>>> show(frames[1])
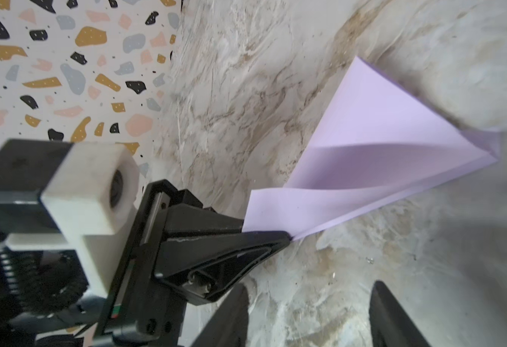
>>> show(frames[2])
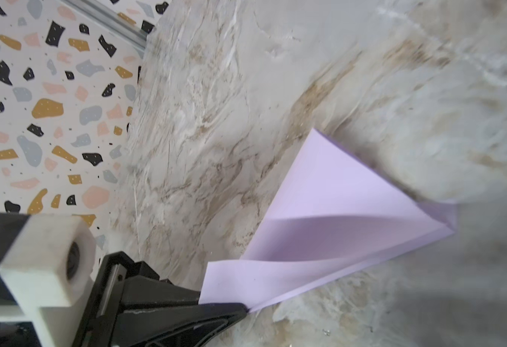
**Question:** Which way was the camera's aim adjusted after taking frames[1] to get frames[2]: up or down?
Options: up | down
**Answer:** up

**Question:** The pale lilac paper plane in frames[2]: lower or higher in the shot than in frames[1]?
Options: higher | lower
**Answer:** lower

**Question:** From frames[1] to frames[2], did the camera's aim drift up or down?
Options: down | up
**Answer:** up

